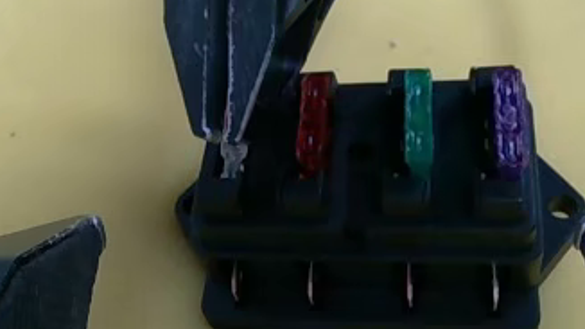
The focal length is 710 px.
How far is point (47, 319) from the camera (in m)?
0.081
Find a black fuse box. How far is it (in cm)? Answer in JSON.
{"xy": [375, 243], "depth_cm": 12.2}
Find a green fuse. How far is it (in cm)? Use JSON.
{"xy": [417, 81], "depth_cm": 11.9}
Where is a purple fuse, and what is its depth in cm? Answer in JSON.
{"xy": [512, 110], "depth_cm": 12.0}
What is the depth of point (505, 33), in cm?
17.5
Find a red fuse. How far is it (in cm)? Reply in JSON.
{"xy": [316, 90], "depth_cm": 12.1}
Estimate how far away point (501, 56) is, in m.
0.170
